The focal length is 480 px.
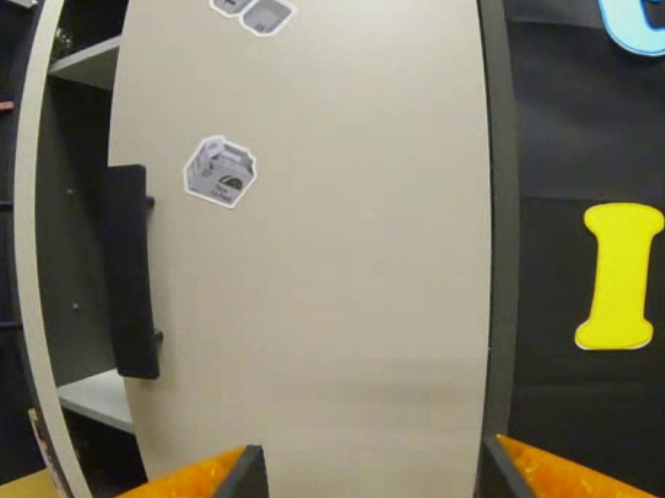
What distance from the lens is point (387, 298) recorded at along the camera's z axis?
25.8 centimetres

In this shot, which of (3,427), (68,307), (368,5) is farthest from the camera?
(3,427)

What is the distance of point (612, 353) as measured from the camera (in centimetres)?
82.4

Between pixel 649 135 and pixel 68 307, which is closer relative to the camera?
pixel 68 307

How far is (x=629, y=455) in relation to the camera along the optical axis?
810mm

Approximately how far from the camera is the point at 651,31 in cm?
73.2

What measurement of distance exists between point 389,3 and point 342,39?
39 millimetres

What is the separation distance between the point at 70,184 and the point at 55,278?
131 mm

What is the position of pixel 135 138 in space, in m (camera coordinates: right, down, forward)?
(-0.137, -0.085, 0.290)

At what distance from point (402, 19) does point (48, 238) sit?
18.27 inches

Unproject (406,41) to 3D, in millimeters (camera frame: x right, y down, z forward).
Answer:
(41, -138, 242)

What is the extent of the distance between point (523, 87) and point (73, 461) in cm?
107.5

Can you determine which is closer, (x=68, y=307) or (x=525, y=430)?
(x=68, y=307)

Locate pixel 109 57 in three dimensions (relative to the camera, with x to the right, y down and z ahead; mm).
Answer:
(-253, -239, 431)

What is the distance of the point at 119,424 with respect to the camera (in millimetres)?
423

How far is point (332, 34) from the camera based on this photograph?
0.826ft

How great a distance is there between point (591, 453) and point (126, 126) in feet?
3.654

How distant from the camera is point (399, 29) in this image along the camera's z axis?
0.242 meters

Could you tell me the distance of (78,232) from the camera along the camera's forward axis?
518mm

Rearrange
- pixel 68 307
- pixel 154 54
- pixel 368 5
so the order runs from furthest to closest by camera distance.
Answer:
1. pixel 68 307
2. pixel 154 54
3. pixel 368 5

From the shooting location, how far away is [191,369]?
29.5cm

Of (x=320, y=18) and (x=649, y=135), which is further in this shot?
(x=649, y=135)

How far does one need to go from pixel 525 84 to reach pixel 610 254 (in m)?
0.436
